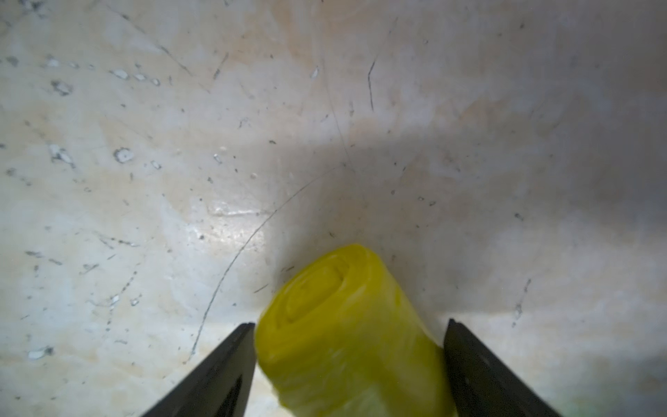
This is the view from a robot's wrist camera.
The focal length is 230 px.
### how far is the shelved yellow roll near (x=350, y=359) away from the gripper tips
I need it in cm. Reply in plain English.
The gap from the gripper tips to the shelved yellow roll near (x=350, y=359) is around 2.5 cm.

